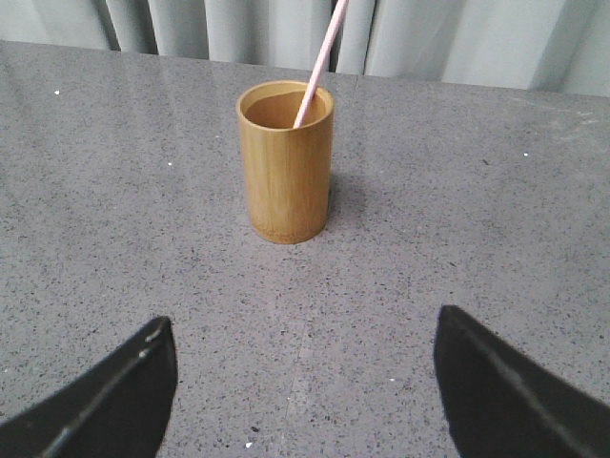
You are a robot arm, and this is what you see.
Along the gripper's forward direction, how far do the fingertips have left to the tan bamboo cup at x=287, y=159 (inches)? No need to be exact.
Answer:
around 11 inches
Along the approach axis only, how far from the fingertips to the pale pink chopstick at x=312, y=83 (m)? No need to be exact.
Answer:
around 0.32 meters
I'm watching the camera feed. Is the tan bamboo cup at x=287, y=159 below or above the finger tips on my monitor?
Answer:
above
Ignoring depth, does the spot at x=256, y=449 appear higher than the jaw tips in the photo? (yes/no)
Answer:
no
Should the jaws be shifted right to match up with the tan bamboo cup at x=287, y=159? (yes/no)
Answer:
no
